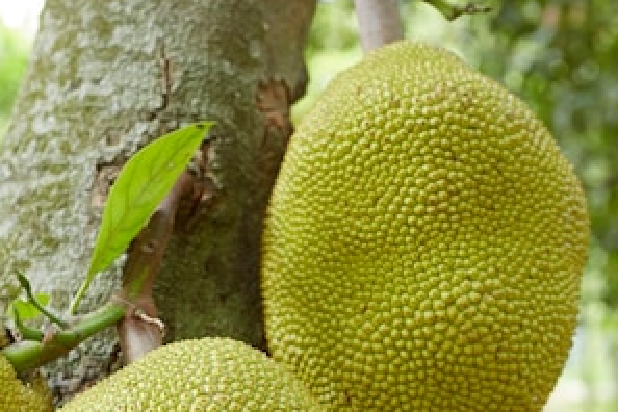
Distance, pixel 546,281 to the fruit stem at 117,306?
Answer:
1.0 feet
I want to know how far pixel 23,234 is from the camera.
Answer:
4.9 feet
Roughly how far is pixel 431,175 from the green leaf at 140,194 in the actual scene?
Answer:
0.7 feet
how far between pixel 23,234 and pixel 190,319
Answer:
0.5 feet
